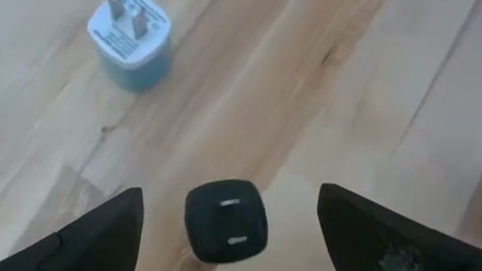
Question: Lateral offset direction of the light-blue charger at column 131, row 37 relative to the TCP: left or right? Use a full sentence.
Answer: With the gripper as reference, the light-blue charger at column 131, row 37 sits to the left.

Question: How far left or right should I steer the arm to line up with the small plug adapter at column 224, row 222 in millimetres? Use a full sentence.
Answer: The left-right offset of the small plug adapter at column 224, row 222 with respect to the end effector is 2 mm left.

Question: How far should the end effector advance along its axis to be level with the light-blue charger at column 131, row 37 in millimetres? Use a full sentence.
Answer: Along the gripper's pointing direction, the light-blue charger at column 131, row 37 lies ahead of the fingertips by 53 mm.

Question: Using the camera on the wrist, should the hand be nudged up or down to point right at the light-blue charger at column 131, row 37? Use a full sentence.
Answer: From the wrist cam's viewpoint, getting the tool on the light-blue charger at column 131, row 37 means going up.

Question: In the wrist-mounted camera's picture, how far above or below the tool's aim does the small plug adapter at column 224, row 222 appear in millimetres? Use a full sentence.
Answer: In the end effector frame, the vertical misalignment between the approach axis and the small plug adapter at column 224, row 222 is 16 mm down.

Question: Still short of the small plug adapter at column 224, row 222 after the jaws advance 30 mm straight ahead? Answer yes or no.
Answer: no

